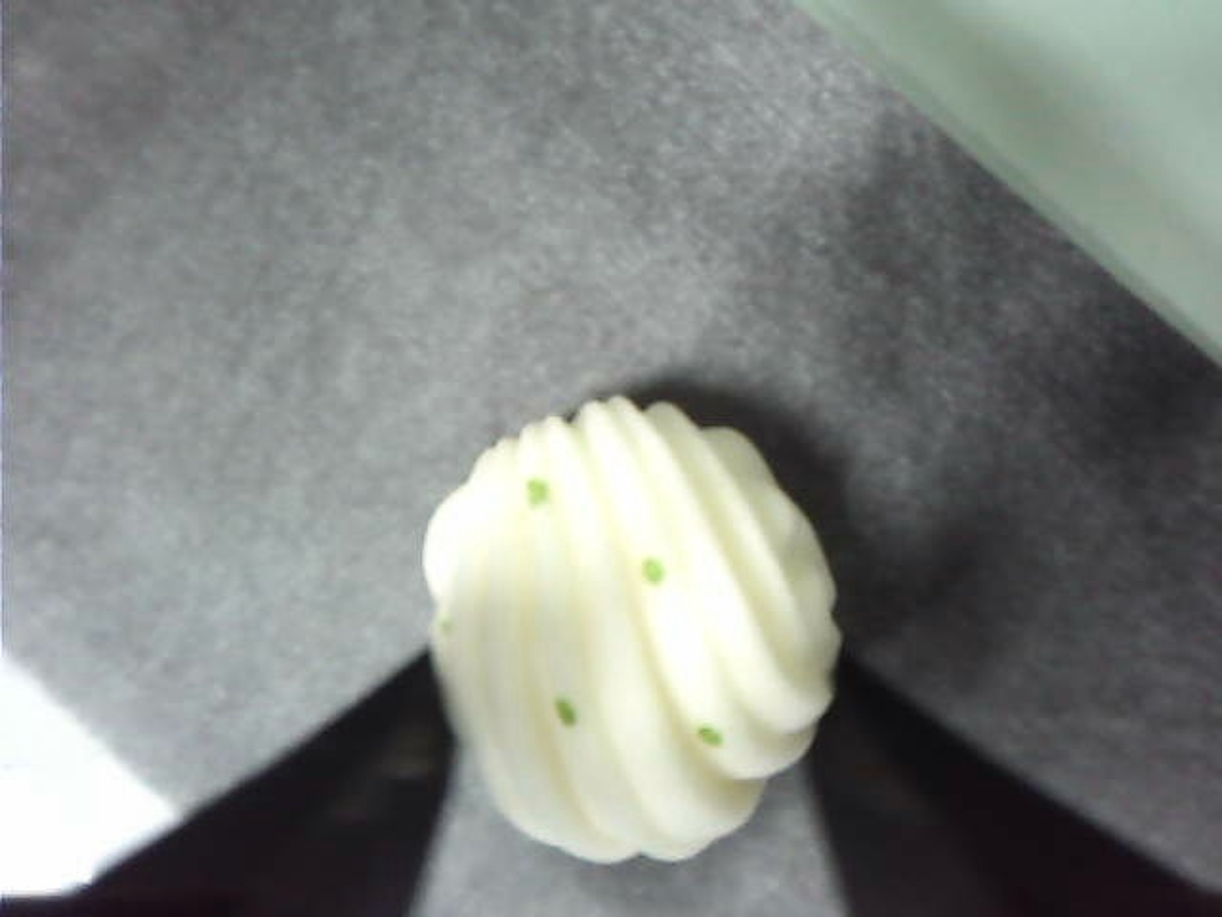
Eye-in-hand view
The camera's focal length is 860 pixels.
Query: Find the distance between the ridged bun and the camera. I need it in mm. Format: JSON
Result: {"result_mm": 92}
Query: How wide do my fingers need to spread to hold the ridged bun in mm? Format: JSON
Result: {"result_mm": 47}
